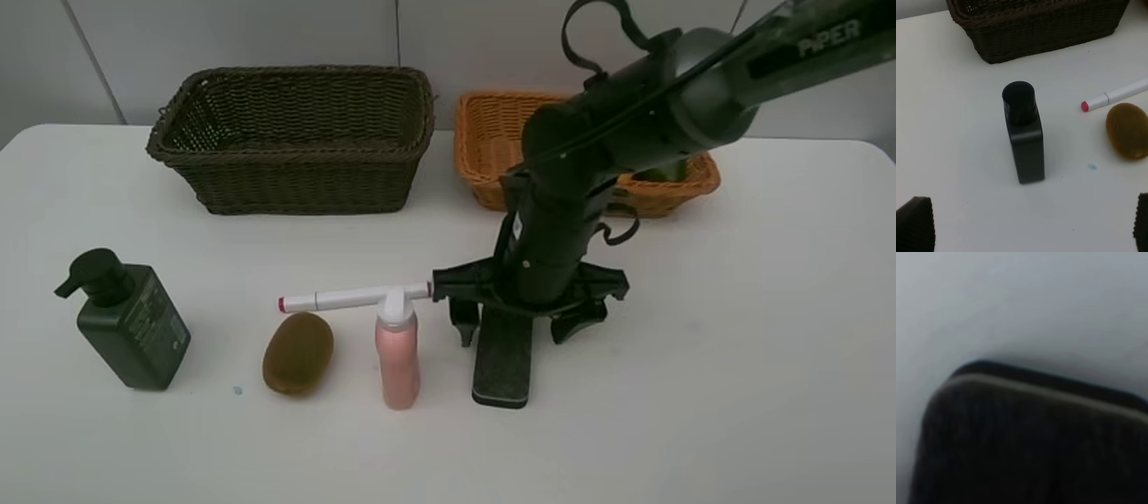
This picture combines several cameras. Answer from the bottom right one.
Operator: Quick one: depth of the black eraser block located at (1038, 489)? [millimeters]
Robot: approximately 112 mm
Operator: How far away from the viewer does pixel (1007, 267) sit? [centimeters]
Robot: approximately 11.8 cm
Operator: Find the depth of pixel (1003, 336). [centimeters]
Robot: approximately 12.2 cm
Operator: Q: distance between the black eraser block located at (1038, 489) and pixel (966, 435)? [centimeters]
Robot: approximately 1.9 cm
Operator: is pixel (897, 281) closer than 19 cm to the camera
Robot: yes
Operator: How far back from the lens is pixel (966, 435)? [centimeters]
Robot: approximately 11.0 cm
